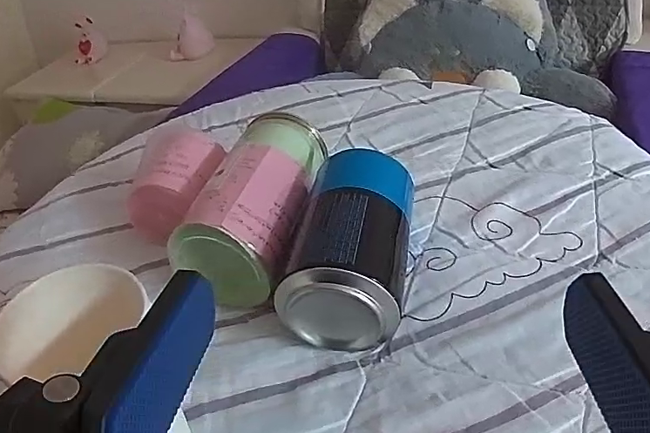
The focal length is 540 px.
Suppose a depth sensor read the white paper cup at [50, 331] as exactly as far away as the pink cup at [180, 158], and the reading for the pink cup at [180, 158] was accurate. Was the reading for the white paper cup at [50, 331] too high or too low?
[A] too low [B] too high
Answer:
[B]
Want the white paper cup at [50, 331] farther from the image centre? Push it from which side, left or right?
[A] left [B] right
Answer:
[B]
